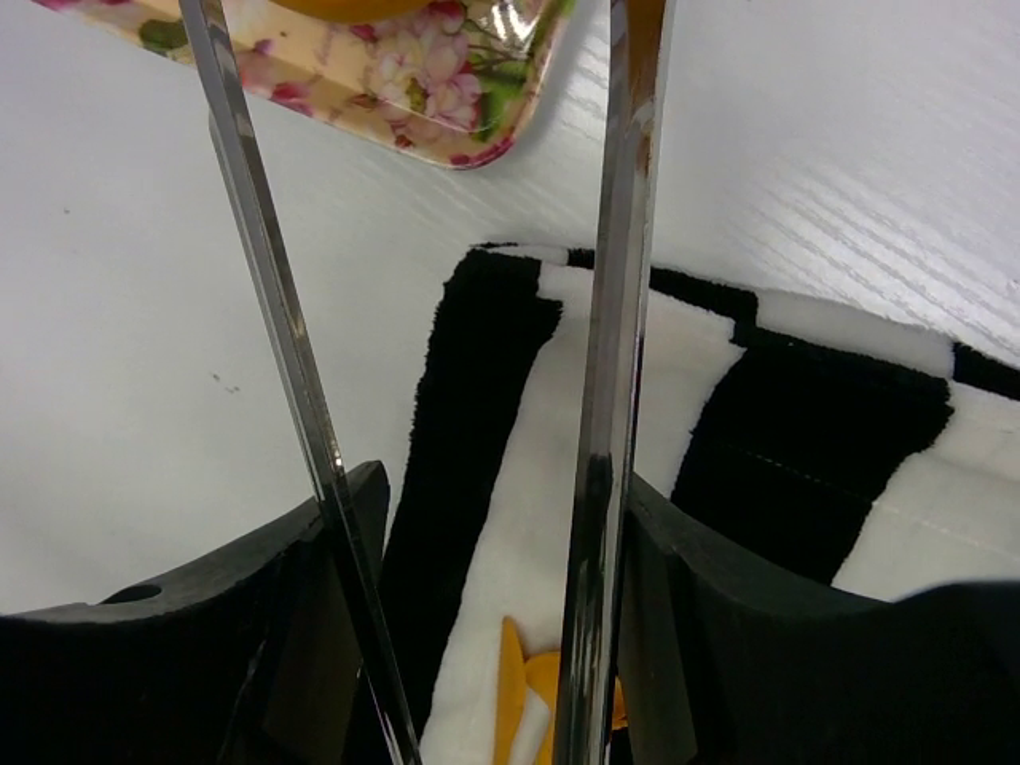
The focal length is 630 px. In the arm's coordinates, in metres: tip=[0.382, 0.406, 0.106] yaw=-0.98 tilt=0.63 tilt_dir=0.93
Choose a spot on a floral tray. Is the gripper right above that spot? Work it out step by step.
Floral tray: pixel (437, 83)
Where the gripper would land: (539, 397)
Gap right in the image ~ -0.031 m
Gap up in the image ~ 0.095 m
Image right, in the arm's axes = (cos(yaw), sin(yaw)) = (cos(-0.98), sin(-0.98)) = (0.557, -0.830)
Image up, in the arm's axes = (-sin(yaw), cos(yaw)) = (0.830, 0.557)
Move = gap right * image right + gap up * image up = -0.031 * (0.557, -0.830) + 0.095 * (0.830, 0.557) = (0.062, 0.079) m
Target = tip + move = (0.382, 0.406) + (0.062, 0.079) = (0.444, 0.485) m
Distance to move = sqrt(0.062**2 + 0.079**2) = 0.100 m
Lined up (within 0.02 m)? 0.100 >= 0.02, so no
